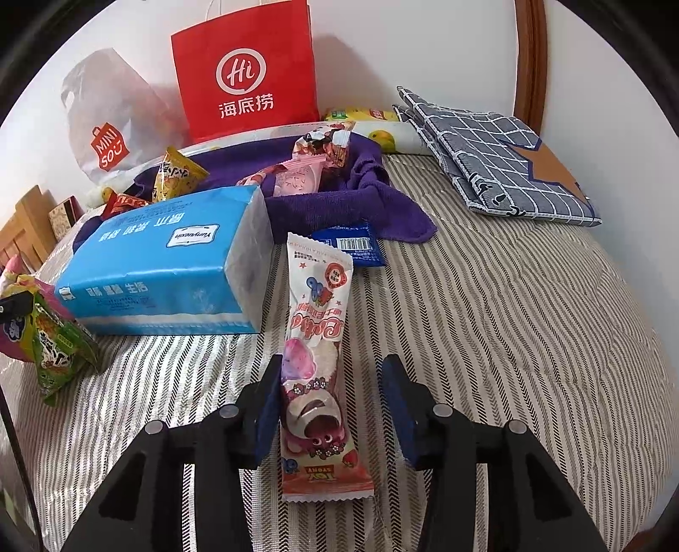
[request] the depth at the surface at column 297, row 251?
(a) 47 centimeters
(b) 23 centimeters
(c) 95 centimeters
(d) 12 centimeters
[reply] d
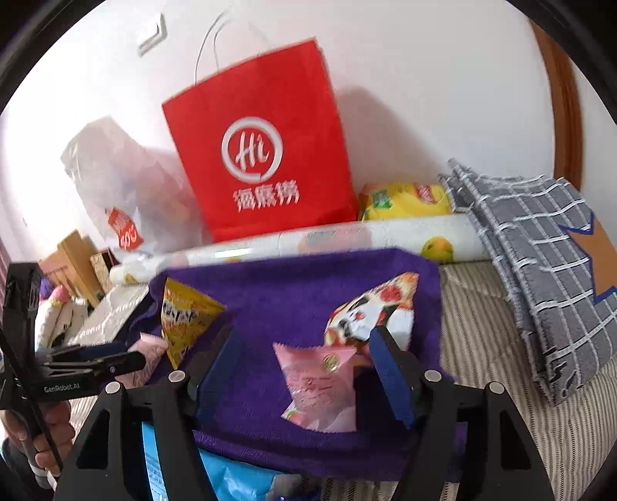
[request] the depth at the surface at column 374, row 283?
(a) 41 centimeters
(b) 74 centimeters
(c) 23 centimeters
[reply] c
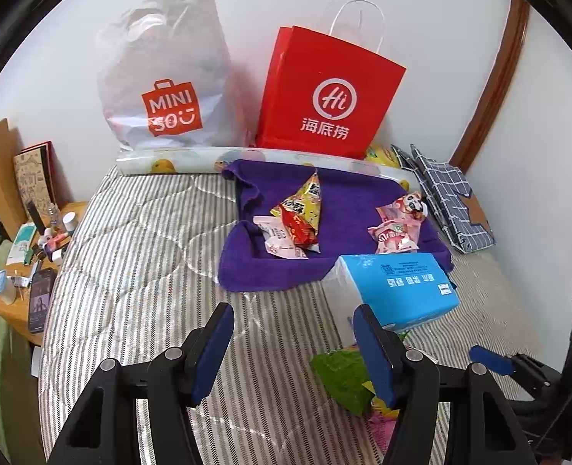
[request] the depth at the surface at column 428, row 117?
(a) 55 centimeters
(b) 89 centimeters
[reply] a
